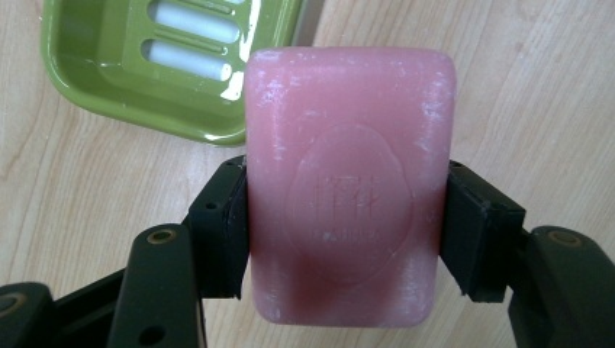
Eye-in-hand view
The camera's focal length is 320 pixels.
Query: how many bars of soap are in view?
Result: There is one bar of soap.
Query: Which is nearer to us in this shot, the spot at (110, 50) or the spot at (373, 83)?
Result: the spot at (373, 83)
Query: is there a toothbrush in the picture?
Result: No, there isn't.
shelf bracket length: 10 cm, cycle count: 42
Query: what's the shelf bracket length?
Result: The shelf bracket length is 10 cm.
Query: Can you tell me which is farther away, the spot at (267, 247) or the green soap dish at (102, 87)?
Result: the green soap dish at (102, 87)
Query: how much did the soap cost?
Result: I can't tell the soap's price from a photo.
